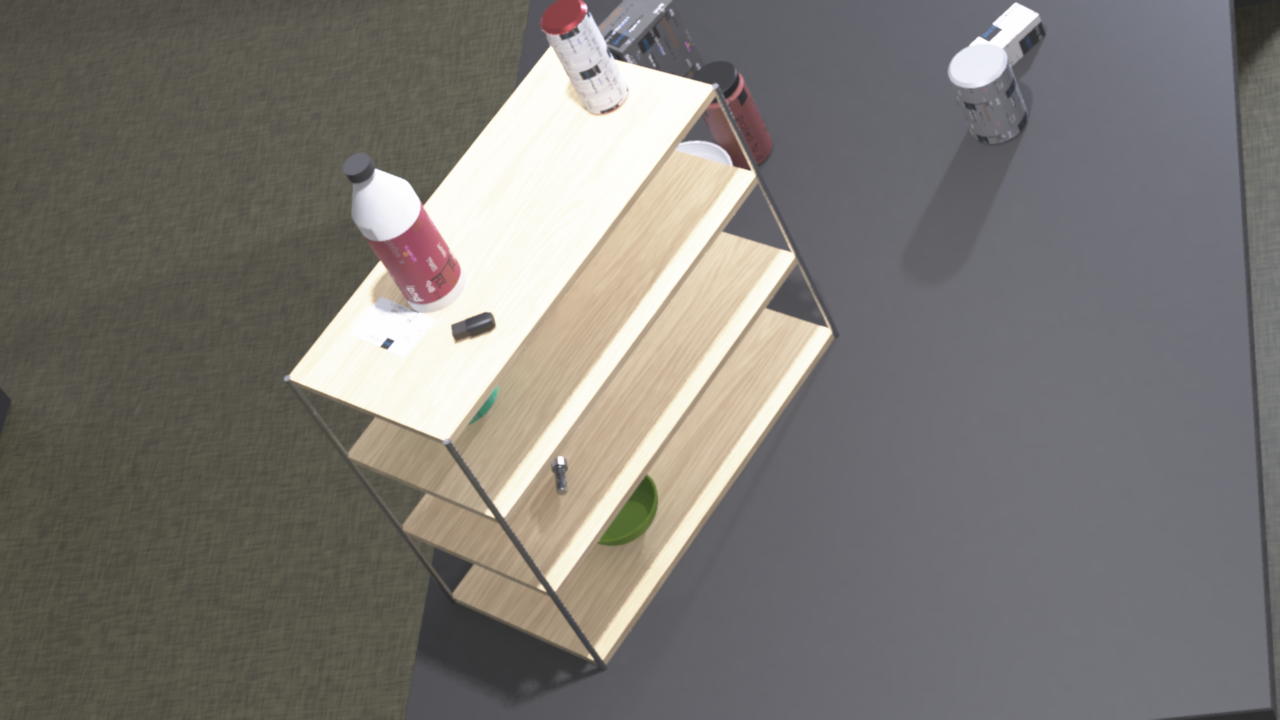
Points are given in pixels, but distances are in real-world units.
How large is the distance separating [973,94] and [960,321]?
0.956ft

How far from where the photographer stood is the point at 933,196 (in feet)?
10.567

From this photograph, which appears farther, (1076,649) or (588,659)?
(588,659)

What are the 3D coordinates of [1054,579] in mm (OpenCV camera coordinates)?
(445, 236, 2810)

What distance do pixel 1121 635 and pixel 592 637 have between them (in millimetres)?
606

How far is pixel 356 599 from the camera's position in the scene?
427.0 cm

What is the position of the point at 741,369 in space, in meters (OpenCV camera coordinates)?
(0.122, 0.011, 3.144)

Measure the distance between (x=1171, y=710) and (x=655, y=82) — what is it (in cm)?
86.6

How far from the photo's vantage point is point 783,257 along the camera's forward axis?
9.946 ft

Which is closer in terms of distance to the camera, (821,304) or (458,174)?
(458,174)

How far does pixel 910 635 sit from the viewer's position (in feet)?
9.292

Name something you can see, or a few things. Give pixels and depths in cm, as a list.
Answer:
- plug (473, 326): 270.5 cm
- jar (740, 110): 329.1 cm

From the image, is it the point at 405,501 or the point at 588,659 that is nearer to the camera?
the point at 588,659

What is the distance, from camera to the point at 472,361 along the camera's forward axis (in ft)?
8.845

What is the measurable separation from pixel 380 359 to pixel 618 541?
1.352 feet

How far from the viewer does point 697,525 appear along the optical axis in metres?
3.020

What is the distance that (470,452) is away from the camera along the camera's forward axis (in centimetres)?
281.8

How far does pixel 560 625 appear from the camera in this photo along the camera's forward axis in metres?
3.001
